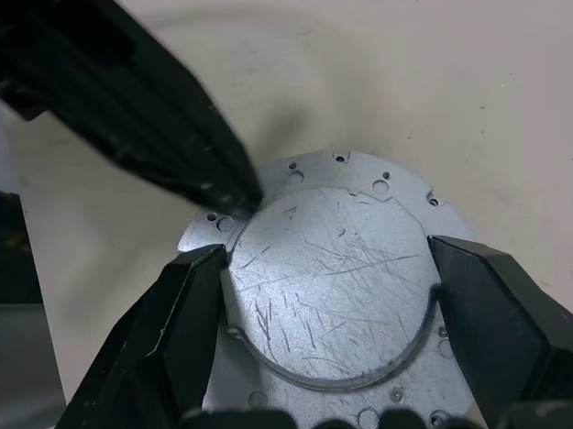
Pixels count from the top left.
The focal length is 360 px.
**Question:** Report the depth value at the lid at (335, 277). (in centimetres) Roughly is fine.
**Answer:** 10 centimetres

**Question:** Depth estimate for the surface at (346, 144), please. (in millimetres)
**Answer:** 160 millimetres

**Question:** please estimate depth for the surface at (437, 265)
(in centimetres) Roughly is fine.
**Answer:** 10 centimetres

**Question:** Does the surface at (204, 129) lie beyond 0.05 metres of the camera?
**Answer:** Yes

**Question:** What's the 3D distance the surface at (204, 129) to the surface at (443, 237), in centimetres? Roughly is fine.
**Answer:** 7 centimetres

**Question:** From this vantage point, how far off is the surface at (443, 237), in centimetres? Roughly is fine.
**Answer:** 10 centimetres

